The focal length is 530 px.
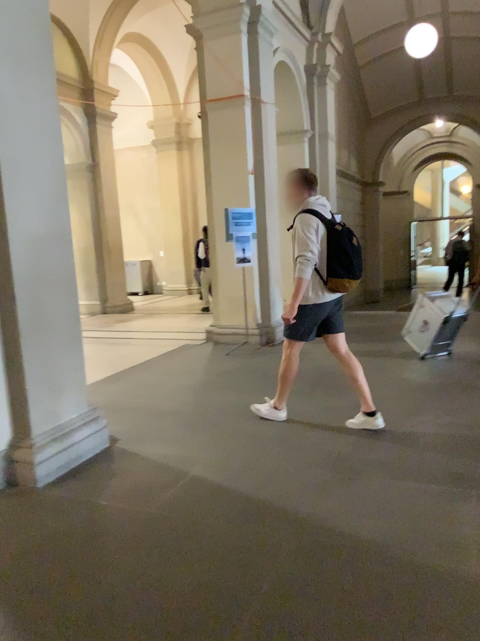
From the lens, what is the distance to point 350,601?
2.06 m

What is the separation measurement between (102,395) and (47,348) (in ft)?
5.20

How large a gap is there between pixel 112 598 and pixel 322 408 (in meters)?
2.58

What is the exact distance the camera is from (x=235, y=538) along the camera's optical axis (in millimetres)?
2535

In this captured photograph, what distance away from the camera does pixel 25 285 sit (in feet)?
10.5

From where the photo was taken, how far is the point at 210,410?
14.6ft

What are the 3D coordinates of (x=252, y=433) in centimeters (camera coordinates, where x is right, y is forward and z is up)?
(8, 390, -84)

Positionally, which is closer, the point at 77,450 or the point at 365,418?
the point at 77,450

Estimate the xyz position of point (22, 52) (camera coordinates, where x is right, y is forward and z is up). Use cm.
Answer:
(-131, 317, 159)

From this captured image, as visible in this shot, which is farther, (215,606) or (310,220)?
(310,220)

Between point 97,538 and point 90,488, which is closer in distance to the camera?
point 97,538

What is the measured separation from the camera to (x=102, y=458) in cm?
359

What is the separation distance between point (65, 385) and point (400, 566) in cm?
233

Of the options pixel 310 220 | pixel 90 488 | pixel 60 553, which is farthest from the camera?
pixel 310 220

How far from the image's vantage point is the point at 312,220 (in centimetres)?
370

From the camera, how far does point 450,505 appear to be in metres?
2.72

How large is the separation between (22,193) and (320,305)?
2.06 m

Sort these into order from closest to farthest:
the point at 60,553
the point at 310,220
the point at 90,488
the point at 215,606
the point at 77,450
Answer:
the point at 215,606, the point at 60,553, the point at 90,488, the point at 77,450, the point at 310,220

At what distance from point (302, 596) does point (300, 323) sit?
2.11 m

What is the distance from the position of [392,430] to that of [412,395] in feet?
2.80

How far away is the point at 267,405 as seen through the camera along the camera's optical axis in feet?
13.9

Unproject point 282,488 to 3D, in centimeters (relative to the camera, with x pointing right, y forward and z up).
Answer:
(24, 301, -96)

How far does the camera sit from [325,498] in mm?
2869
